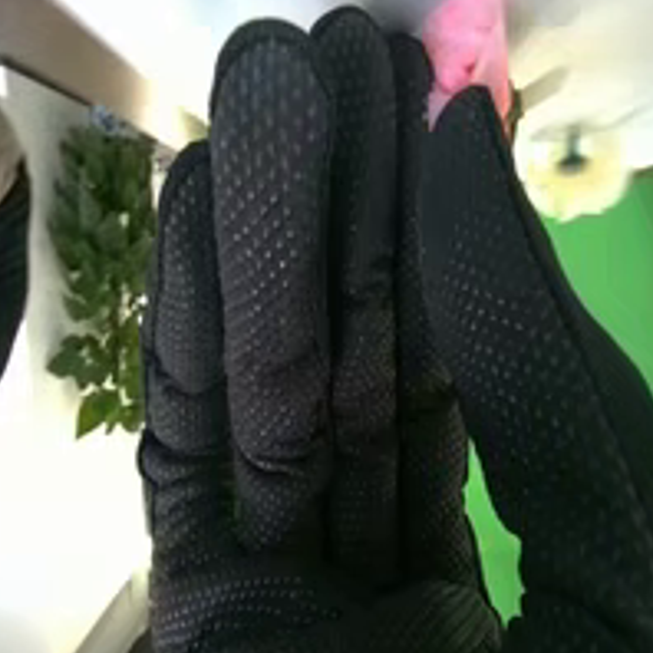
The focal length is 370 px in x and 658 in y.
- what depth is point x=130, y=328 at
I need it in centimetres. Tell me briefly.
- The camera sees point x=130, y=328 at a depth of 280.3 centimetres.
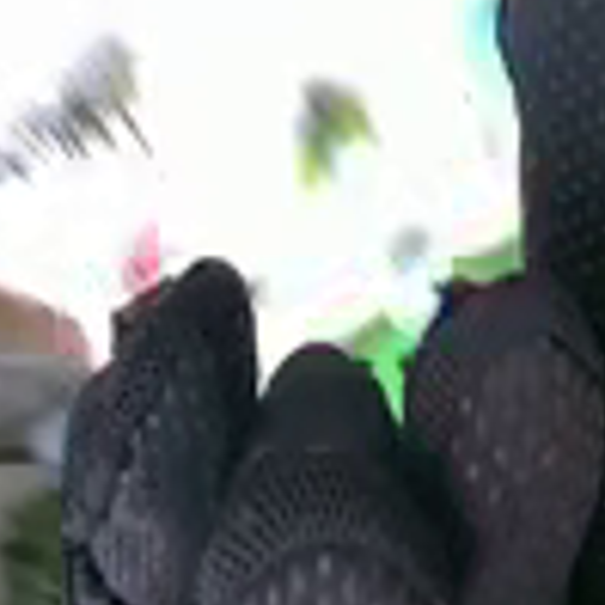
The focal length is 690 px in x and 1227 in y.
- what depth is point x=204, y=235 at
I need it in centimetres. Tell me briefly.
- The camera sees point x=204, y=235 at a depth of 29.0 centimetres.
